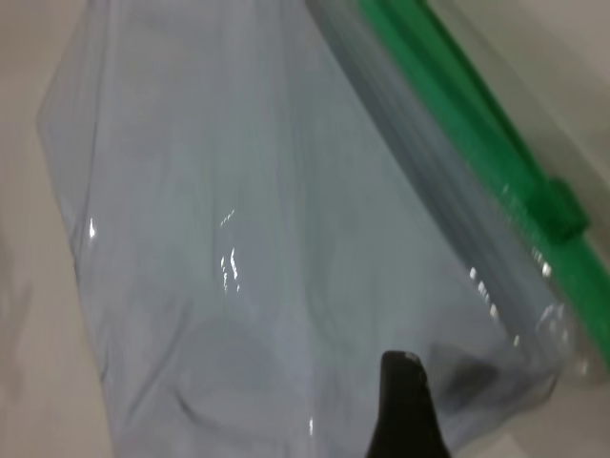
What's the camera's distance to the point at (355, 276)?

0.184 meters.

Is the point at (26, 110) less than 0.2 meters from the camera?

No.

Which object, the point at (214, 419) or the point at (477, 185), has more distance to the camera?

The point at (214, 419).

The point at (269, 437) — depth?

0.208 meters.

